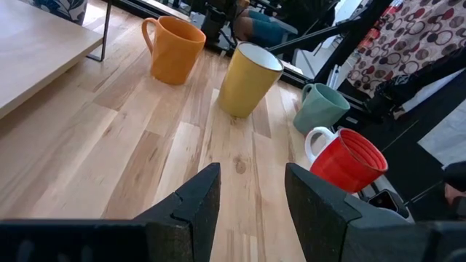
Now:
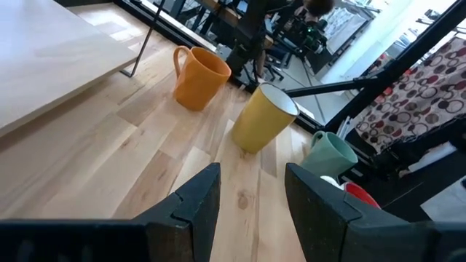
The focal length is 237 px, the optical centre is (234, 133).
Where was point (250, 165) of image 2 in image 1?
[243, 130]
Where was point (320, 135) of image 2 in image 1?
[309, 88]
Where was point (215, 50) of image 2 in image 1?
[187, 19]
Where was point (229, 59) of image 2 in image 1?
[204, 26]
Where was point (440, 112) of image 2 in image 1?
[430, 46]
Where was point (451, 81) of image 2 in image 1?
[439, 11]
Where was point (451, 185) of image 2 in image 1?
[445, 118]
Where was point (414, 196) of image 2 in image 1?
[411, 134]
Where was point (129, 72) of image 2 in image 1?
[99, 56]
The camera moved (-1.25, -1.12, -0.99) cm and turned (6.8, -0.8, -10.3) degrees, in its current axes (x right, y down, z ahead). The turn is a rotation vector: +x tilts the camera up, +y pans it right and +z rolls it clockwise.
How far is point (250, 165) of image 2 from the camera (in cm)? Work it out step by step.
Same point in image 1: (243, 130)
Lens distortion: small
Corrected for the turn = (243, 130) rotated by (-6.8, 0.8, 10.3) degrees = (244, 160)
Shift in x = 244 − 250 = -6 px, too small to triangulate
Depth ≈ 45.4 cm
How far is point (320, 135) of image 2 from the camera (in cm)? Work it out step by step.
Same point in image 1: (309, 88)
Lens distortion: small
Corrected for the turn = (309, 88) rotated by (-6.8, 0.8, 10.3) degrees = (316, 131)
Shift in x = 316 − 320 = -4 px, too small to triangulate
Depth ≈ 56.9 cm
